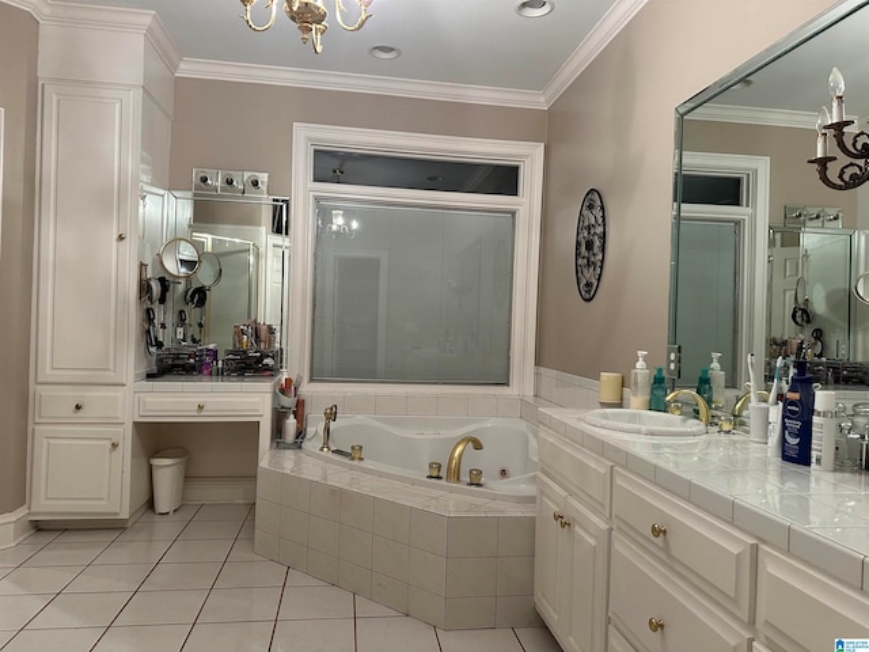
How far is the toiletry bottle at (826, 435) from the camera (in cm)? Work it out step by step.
Edge pixels: (827, 390), (822, 470)
Physical size ~ 18.2 cm
Size in pixels = sqrt((827 - 822)**2 + (470 - 390)**2) = 80 px
Focal length ~ 590 px
Depth = focal length * physical size / size in pixels = 590 * 18.2 / 80 = 134.2 cm
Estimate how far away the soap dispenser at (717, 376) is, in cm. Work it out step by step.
Edge pixels: (714, 352), (720, 408)
Physical size ~ 19.3 cm
Size in pixels = sqrt((720 - 714)**2 + (408 - 352)**2) = 56 px
Depth = focal length * physical size / size in pixels = 590 * 19.3 / 56 = 203.3 cm
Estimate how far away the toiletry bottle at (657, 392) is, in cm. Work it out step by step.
Edge pixels: (660, 367), (657, 411)
Physical size ~ 16.9 cm
Size in pixels = sqrt((660 - 657)**2 + (411 - 367)**2) = 44 px
Depth = focal length * physical size / size in pixels = 590 * 16.9 / 44 = 226.6 cm
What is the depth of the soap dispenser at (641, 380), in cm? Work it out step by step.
Edge pixels: (642, 350), (638, 409)
Physical size ~ 22.8 cm
Size in pixels = sqrt((642 - 638)**2 + (409 - 350)**2) = 59 px
Depth = focal length * physical size / size in pixels = 590 * 22.8 / 59 = 228.0 cm
